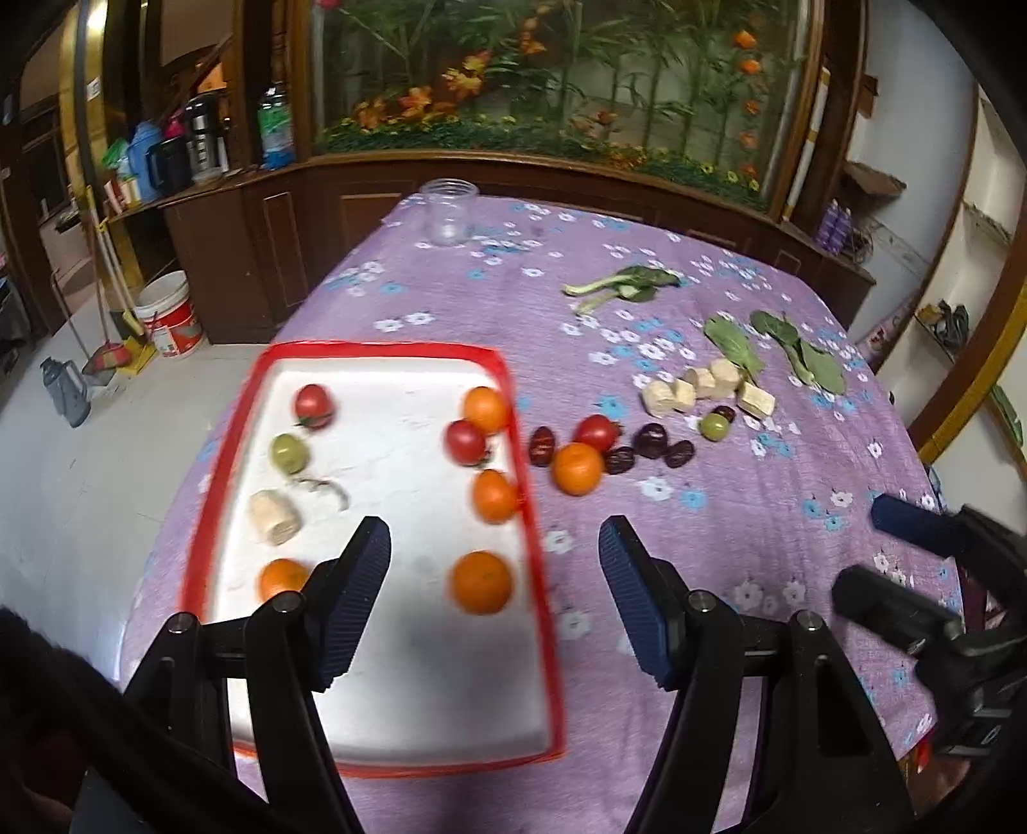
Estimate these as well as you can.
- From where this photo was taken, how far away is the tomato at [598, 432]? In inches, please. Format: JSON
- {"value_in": 11.2}
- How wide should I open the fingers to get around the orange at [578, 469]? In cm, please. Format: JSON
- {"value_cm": 3.6}
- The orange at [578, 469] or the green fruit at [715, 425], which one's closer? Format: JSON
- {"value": "orange"}
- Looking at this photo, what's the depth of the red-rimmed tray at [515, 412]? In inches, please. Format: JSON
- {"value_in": 11.2}
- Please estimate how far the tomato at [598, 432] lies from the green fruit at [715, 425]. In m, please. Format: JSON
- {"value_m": 0.120}
